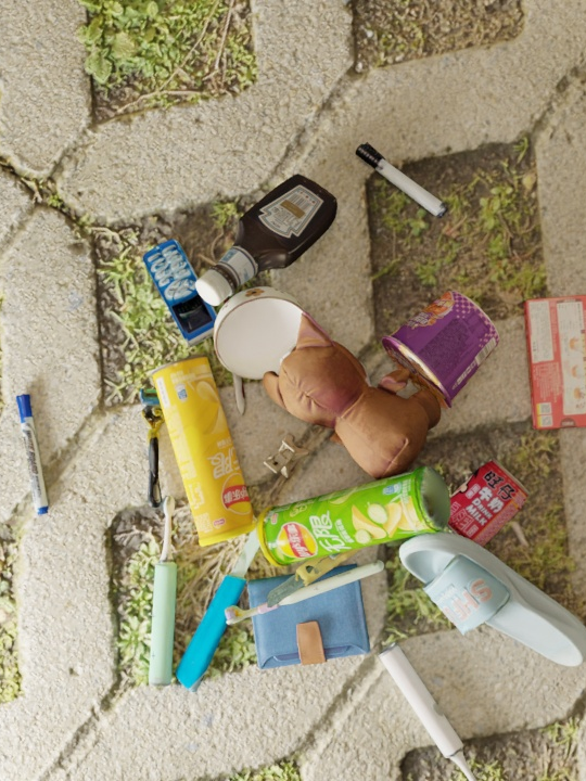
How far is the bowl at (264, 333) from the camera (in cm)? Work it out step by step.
Edge pixels: (257, 287), (257, 380)
True span across the line of sight ~ 10.7 cm
Span in pixels = 380 - 287 = 93 px
Focal length ~ 1000 px
Distance = focal length * true span / span in pixels = 1000 * 10.7 / 93 = 115.1 cm
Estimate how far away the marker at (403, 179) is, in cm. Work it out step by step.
Edge pixels: (358, 146), (444, 214)
True span across the line of sight ~ 13.0 cm
Span in pixels = sqrt((444 - 358)**2 + (214 - 146)**2) = 110 px
Distance = focal length * true span / span in pixels = 1000 * 13.0 / 110 = 118.2 cm
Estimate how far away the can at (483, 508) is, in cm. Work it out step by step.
Edge pixels: (455, 532), (513, 476)
True span across the line of sight ~ 9.2 cm
Span in pixels = sqrt((513 - 455)**2 + (532 - 476)**2) = 81 px
Distance = focal length * true span / span in pixels = 1000 * 9.2 / 81 = 113.6 cm
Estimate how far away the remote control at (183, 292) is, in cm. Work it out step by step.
Edge pixels: (157, 244), (204, 338)
True span across the line of sight ~ 12.6 cm
Span in pixels = sqrt((204 - 157)**2 + (338 - 244)**2) = 105 px
Distance = focal length * true span / span in pixels = 1000 * 12.6 / 105 = 120.0 cm
